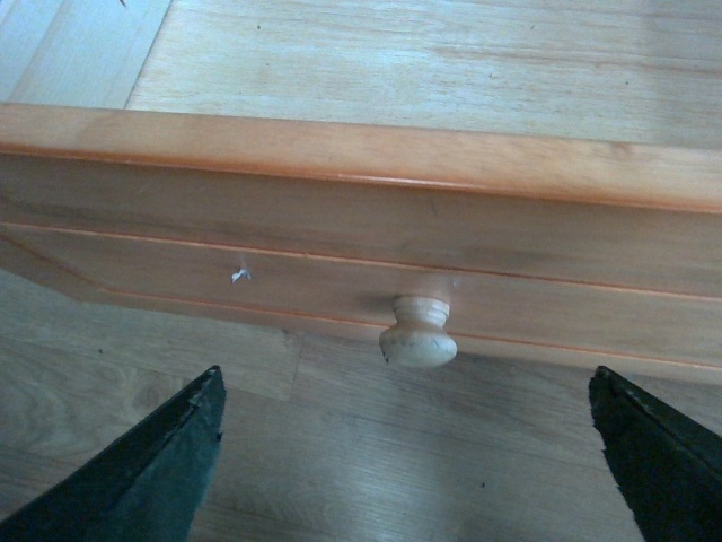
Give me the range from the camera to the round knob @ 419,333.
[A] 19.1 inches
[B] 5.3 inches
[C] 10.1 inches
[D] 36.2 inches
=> [B]
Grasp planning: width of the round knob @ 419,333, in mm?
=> 19 millimeters
